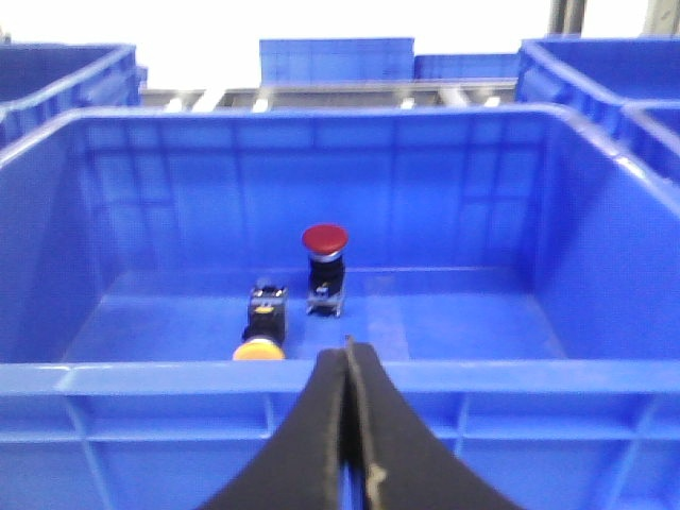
red button (x, y): (324, 240)
box position in the image: (287, 377)
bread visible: 0
yellow button position in the image: (260, 349)
